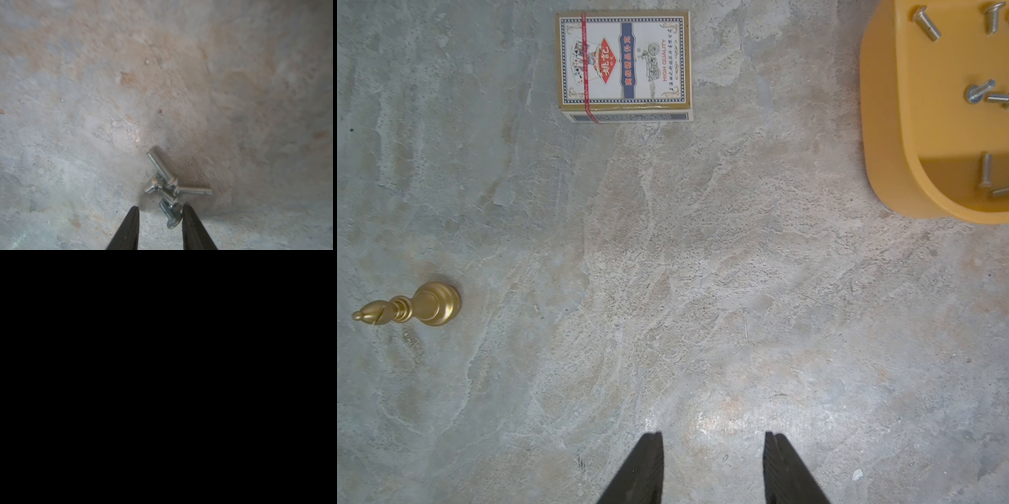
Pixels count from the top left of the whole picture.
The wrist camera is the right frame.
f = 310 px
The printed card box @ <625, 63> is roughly 8.4 cm across.
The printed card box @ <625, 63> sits 19.9 cm from the camera.
